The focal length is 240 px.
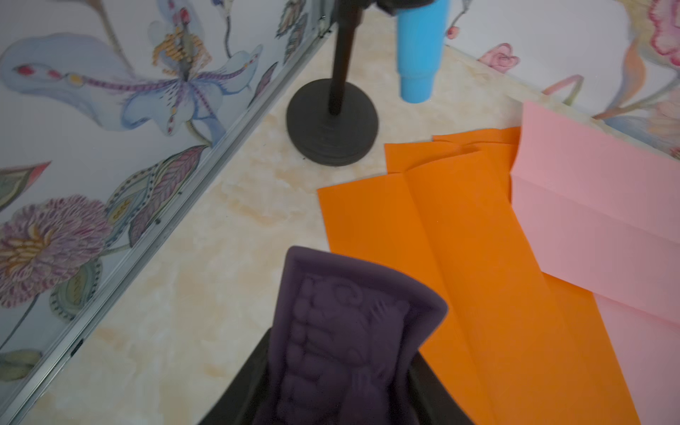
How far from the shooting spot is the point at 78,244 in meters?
0.214

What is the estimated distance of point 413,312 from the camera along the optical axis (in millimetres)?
74

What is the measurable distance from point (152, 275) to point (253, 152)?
0.478 ft

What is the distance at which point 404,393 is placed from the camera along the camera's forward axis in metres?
0.071

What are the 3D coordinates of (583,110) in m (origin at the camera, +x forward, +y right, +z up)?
(0.355, 0.368, 0.136)

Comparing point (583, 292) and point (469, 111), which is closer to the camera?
point (583, 292)

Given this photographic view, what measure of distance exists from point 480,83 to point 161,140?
41.7cm

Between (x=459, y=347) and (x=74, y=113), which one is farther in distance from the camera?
(x=459, y=347)

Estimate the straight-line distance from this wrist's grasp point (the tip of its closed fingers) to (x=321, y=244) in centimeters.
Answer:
14.6

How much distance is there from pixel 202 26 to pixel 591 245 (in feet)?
1.543

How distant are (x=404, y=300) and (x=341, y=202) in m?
0.187

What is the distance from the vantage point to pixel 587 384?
21.7 cm

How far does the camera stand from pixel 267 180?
0.256m

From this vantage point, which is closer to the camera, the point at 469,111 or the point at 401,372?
the point at 401,372

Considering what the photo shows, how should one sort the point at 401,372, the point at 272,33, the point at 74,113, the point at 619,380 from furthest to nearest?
the point at 272,33, the point at 619,380, the point at 74,113, the point at 401,372

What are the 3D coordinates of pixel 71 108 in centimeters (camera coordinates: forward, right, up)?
(17.3, -19.3, 6.8)

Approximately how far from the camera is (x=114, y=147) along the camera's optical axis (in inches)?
8.20

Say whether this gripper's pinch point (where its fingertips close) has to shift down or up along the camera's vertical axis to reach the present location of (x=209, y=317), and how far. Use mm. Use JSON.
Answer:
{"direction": "down", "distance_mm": 39}

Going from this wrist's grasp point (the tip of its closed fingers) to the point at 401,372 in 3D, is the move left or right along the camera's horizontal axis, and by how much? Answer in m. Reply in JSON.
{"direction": "right", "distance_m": 0.020}

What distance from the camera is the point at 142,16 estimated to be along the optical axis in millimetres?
188

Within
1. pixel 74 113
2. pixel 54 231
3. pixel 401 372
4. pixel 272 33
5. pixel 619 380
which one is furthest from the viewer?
pixel 272 33

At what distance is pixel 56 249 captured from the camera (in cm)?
20.0

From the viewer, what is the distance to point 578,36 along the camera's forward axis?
29.6 cm

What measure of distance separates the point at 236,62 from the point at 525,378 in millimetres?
430

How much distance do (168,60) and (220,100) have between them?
7.5cm

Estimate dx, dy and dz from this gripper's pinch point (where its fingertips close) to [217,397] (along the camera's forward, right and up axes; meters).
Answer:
(0.093, -0.094, -0.090)

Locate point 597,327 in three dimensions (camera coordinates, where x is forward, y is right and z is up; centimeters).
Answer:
(23.7, 26.0, -11.2)
